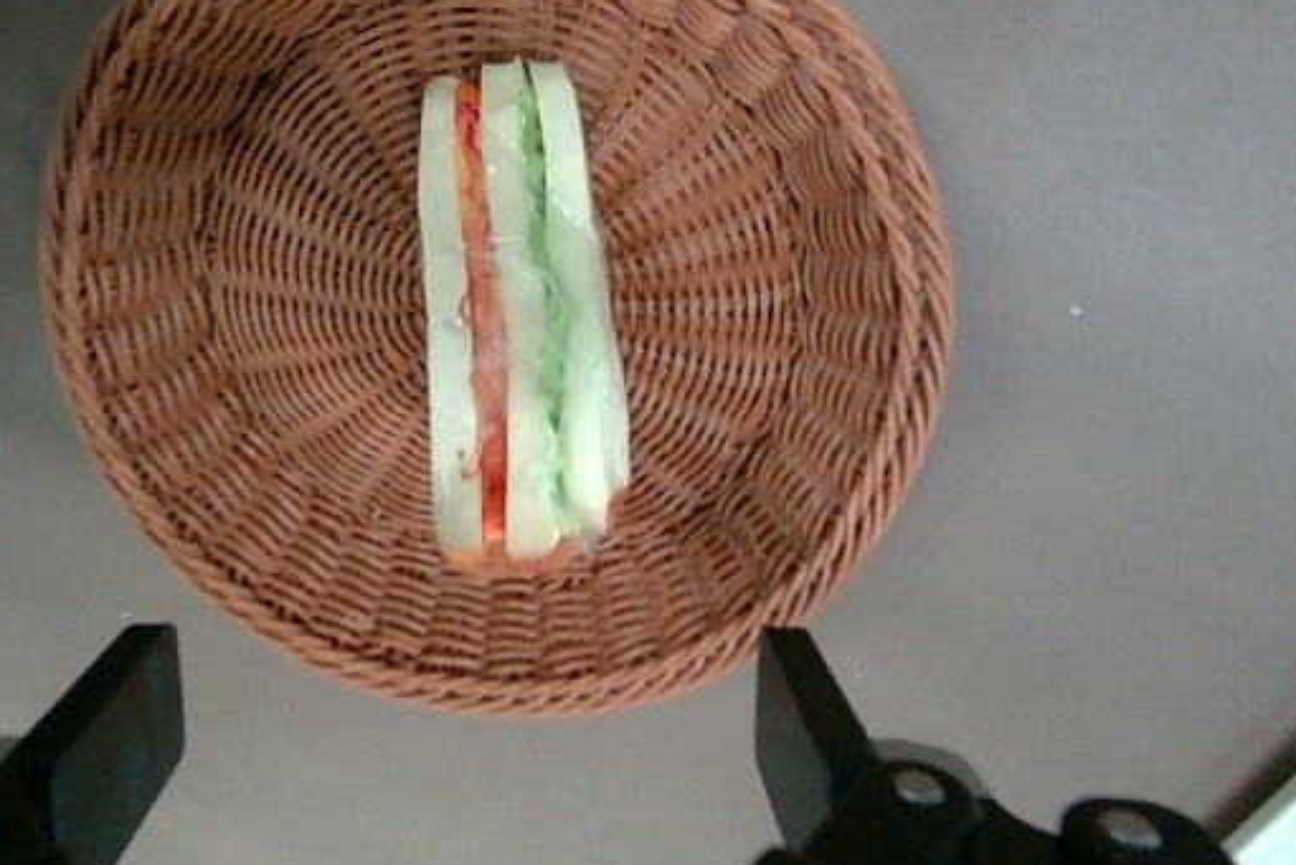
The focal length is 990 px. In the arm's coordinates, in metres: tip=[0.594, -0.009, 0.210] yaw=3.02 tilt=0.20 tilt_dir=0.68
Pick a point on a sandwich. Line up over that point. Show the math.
Sandwich: at (521, 320)
Going straight down, the gripper lands at: (555, 410)
Gap right in the picture ≈ -0.010 m
Gap up in the picture ≈ 0.020 m
Picture right, in the arm's axes = (cos(yaw), sin(yaw)) = (cos(3.02), sin(3.02)) = (-0.993, 0.121)
Picture up, in the arm's axes = (-sin(yaw), cos(yaw)) = (-0.121, -0.993)
Move = gap right × picture right + gap up × picture up = -0.010 × (-0.993, 0.121) + 0.020 × (-0.121, -0.993) = (0.008, -0.021) m
New position = tip + move = (0.594, -0.009) + (0.008, -0.021) = (0.602, -0.030) m
Distance to move = √(0.008² + (-0.021)²) = 0.022 m
Lined up already (within 0.02 m)? 0.022 ≥ 0.02, so no
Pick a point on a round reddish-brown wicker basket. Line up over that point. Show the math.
Round reddish-brown wicker basket: at (214, 158)
Going straight down, the gripper lands at: (555, 410)
Gap right in the picture ≈ -0.133 m
Gap up in the picture ≈ 0.050 m
Picture right, in the arm's axes = (cos(yaw), sin(yaw)) = (cos(3.02), sin(3.02)) = (-0.993, 0.121)
Picture up, in the arm's axes = (-sin(yaw), cos(yaw)) = (-0.121, -0.993)
Move = gap right × picture right + gap up × picture up = -0.133 × (-0.993, 0.121) + 0.050 × (-0.121, -0.993) = (0.126, -0.066) m
New position = tip + move = (0.594, -0.009) + (0.126, -0.066) = (0.720, -0.075) m
Distance to move = √(0.126² + (-0.066)²) = 0.142 m
Lined up already (within 0.02 m)? 0.142 ≥ 0.02, so no
